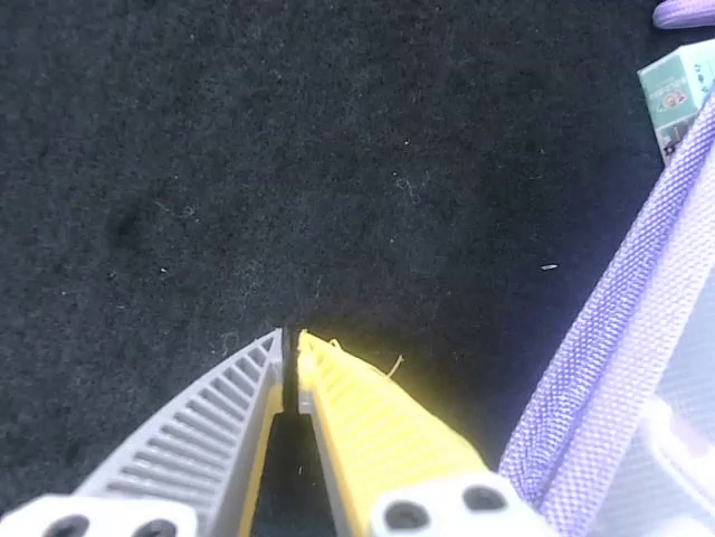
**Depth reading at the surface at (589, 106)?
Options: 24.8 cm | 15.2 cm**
15.2 cm

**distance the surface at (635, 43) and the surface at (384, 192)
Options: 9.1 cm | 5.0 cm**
9.1 cm

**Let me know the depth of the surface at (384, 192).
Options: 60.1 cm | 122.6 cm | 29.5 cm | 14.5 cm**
14.5 cm

